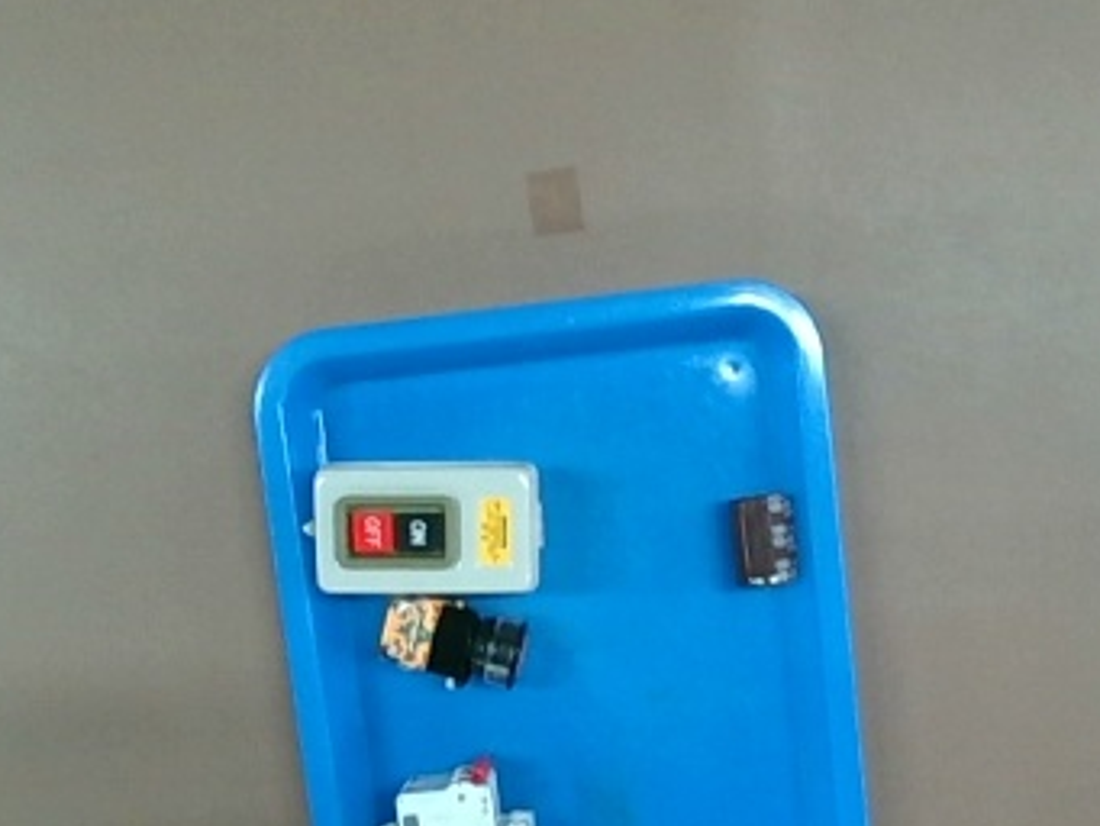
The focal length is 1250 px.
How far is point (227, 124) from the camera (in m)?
0.588
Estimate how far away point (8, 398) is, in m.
0.604
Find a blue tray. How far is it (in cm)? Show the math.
Position in the image: (679, 730)
Edge pixels: (292, 683), (846, 618)
Size in the image = sqrt((846 - 292)^2 + (683 - 618)^2) = 558 px
Actual size ≈ 26.1 cm
Distance from the camera = focal length * actual size / size in the image = 1250 * 26.1 / 558 = 58.5 cm
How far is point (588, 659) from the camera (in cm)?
61.6
